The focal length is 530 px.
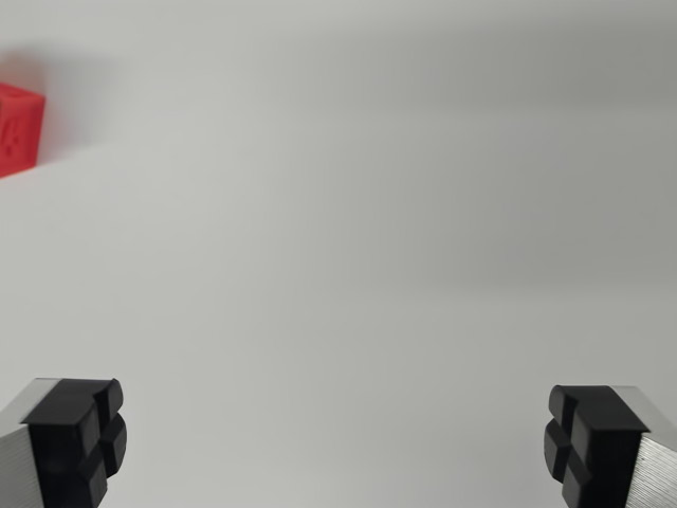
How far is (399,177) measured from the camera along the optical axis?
39.7 centimetres

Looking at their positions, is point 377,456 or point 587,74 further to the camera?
point 377,456

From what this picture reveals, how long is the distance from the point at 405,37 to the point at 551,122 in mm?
120

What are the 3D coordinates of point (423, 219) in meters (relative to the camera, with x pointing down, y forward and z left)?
(-0.027, 0.407, -0.058)

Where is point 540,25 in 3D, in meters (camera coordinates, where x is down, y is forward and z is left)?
(-0.156, 0.366, -0.131)

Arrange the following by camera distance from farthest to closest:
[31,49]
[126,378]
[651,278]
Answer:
[126,378], [651,278], [31,49]

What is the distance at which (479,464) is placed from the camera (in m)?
0.472

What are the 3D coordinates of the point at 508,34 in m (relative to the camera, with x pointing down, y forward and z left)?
(-0.151, 0.368, -0.110)

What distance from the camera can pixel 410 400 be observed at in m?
0.454

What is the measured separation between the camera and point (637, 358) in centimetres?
44.0

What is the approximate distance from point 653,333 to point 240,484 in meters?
0.372

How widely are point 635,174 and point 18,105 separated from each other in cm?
42.9

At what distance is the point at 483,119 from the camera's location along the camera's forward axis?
15.14 inches

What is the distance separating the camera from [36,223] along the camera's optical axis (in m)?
0.410

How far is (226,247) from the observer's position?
41.5cm

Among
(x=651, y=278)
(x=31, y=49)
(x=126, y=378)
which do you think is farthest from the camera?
(x=126, y=378)

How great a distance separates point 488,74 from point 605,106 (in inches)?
3.42

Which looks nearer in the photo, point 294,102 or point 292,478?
point 294,102

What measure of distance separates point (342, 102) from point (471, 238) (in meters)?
0.141

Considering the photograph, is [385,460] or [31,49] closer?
[31,49]

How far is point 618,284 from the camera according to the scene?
42.1 centimetres

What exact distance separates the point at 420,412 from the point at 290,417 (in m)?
0.111

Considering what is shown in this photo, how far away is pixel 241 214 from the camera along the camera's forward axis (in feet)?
1.334
